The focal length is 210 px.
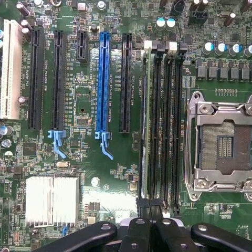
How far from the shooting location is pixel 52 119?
191mm

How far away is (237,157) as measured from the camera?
0.188m

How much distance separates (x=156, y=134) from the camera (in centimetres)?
19.1

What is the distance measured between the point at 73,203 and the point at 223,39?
20.7cm

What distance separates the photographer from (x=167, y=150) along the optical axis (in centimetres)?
19.0

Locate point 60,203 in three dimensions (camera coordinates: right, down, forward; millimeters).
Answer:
(-58, 68, 184)

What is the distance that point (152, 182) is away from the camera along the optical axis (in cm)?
19.0

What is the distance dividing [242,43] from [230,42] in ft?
0.038

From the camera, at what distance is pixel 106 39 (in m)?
0.189

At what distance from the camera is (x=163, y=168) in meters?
0.190

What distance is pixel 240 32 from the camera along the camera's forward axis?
19.3 centimetres

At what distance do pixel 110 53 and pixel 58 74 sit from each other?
0.171 ft

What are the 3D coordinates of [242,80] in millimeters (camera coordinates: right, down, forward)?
(111, -43, 190)

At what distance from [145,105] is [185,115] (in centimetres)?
3.9

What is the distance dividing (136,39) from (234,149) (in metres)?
0.139

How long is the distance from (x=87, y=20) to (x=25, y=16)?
0.058m

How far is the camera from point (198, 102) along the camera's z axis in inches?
7.49

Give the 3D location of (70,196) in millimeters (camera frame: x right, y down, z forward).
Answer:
(-49, 62, 184)
